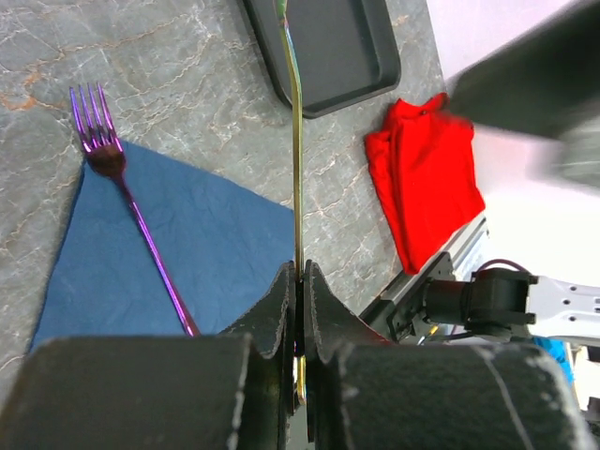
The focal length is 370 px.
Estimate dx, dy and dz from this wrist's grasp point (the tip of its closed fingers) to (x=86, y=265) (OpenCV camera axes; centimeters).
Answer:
(-14.0, 0.7, 8.6)

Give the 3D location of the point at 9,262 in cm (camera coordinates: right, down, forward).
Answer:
(-17.1, 2.1, 21.0)

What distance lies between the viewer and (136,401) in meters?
0.031

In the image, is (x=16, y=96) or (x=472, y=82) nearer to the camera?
(x=472, y=82)

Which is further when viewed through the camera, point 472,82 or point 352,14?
point 352,14

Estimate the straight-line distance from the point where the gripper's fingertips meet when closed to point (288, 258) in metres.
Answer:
0.213

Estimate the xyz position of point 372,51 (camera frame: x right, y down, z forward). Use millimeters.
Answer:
(90, -234, 488)

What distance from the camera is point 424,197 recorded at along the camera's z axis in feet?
1.730

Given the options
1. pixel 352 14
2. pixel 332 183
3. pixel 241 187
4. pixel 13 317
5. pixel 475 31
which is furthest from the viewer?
pixel 475 31

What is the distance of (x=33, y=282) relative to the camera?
21.8cm

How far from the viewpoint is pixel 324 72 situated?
0.417m

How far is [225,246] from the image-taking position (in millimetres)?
309

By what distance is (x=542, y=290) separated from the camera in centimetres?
42.6

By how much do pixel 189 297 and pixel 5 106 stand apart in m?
0.169

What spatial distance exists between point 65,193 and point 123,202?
3.5cm

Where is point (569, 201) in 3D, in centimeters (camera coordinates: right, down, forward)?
(47.2, -4.5, 64.9)

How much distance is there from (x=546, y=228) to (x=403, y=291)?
0.381m

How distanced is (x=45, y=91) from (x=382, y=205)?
374 millimetres

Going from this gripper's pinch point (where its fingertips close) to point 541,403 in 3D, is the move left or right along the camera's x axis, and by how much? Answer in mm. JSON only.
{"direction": "right", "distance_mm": 22}

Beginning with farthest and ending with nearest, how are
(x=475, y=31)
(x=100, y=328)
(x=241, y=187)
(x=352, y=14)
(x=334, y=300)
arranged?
(x=475, y=31)
(x=352, y=14)
(x=241, y=187)
(x=100, y=328)
(x=334, y=300)

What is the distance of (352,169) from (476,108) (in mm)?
343

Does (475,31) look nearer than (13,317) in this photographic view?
No

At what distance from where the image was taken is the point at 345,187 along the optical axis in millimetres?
434

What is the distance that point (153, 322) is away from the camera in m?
0.265

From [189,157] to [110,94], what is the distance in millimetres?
70

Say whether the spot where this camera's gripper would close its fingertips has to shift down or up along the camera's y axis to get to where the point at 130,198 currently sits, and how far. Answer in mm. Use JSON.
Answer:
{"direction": "up", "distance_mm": 38}

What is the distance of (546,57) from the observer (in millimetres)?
104
